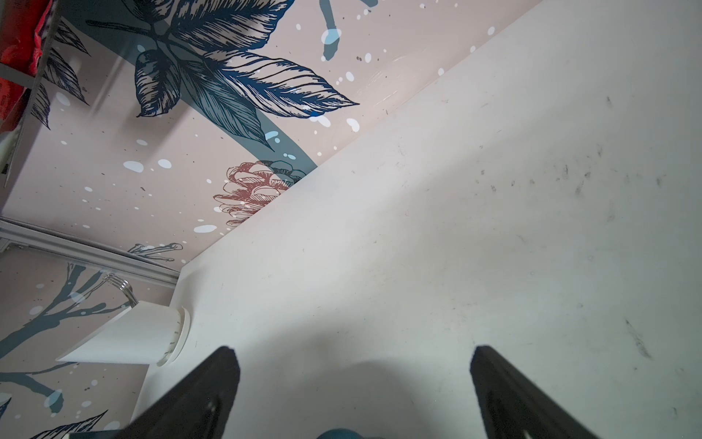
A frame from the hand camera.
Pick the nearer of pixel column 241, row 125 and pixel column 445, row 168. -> That's pixel column 445, row 168.
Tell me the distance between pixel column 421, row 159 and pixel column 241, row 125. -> About 33.0 centimeters.
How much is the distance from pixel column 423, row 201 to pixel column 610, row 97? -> 19.4 centimeters or so.
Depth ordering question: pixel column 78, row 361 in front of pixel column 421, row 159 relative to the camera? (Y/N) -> N.
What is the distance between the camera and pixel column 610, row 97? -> Depth: 23.0 centimeters.
